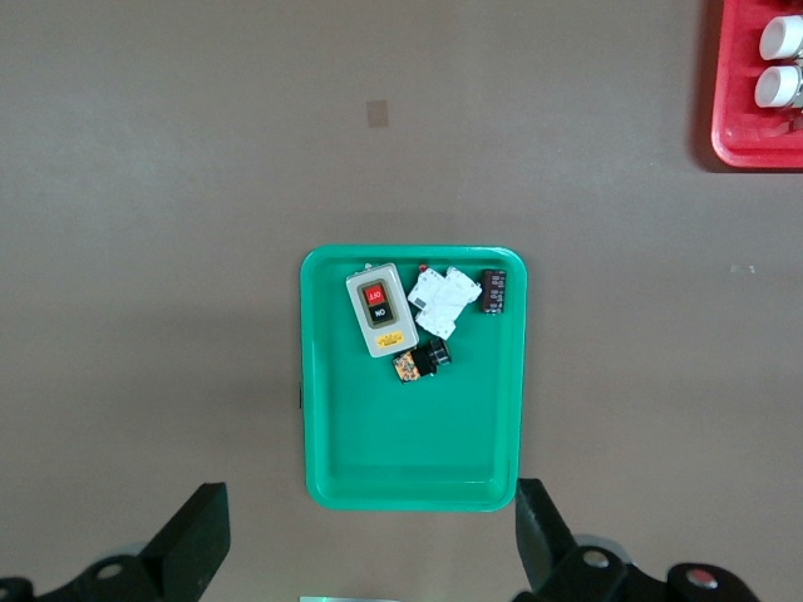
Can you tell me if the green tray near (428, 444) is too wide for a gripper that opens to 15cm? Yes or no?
yes

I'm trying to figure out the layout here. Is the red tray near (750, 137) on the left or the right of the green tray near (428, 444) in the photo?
right

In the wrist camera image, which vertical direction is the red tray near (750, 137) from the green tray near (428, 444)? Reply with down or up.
up

